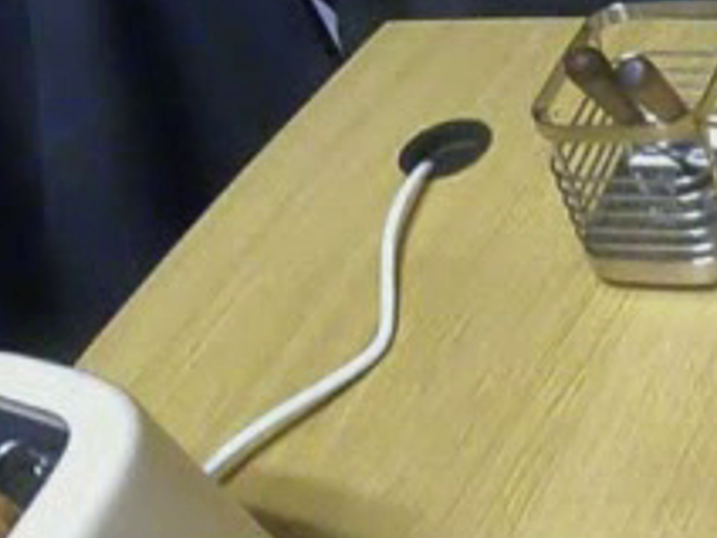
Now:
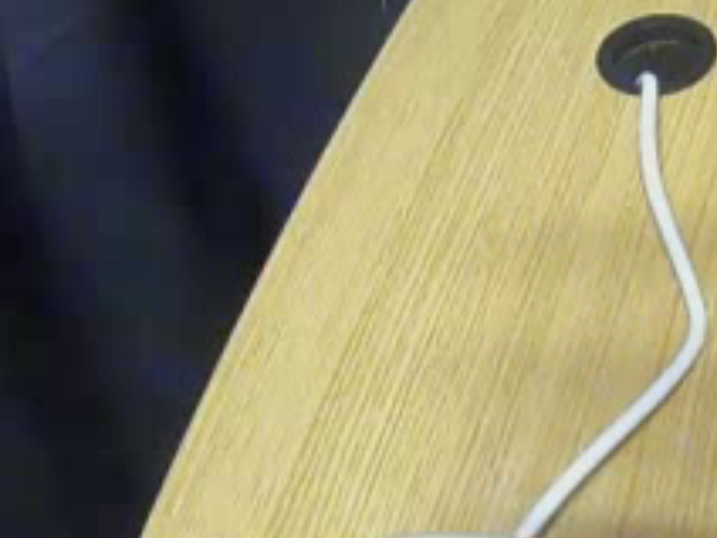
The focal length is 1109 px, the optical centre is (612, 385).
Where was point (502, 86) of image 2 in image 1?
[331, 171]
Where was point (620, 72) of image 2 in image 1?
[410, 161]
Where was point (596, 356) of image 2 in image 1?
[307, 363]
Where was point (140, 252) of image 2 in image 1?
hidden
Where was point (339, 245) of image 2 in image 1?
[181, 284]
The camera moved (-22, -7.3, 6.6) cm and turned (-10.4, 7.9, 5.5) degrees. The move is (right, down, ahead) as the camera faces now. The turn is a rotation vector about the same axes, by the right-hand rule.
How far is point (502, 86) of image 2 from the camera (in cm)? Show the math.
In image 1: (331, 171)
Lens distortion: too large to triangulate
Estimated depth ≈ 51.5 cm
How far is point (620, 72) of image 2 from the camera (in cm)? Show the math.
In image 1: (410, 161)
Lens distortion: too large to triangulate
Estimated depth ≈ 50.1 cm
